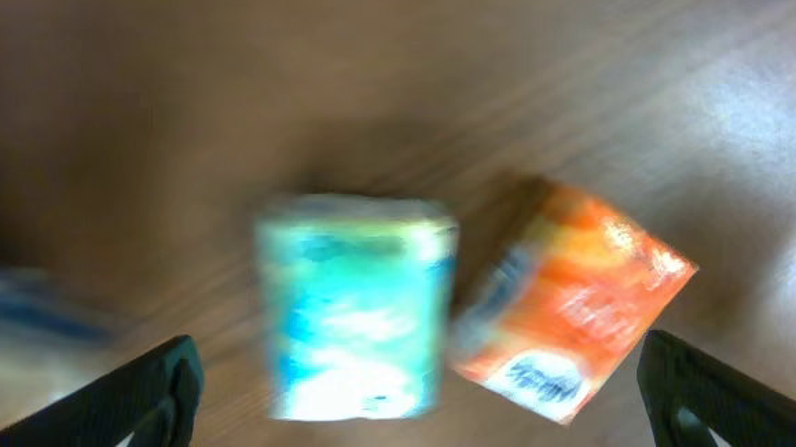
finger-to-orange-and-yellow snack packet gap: 78 mm
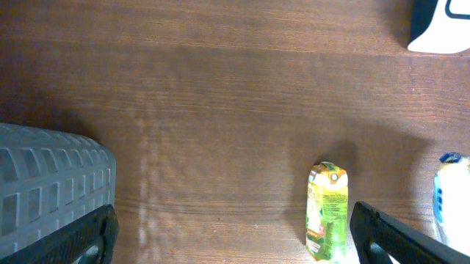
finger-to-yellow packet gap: 268 mm
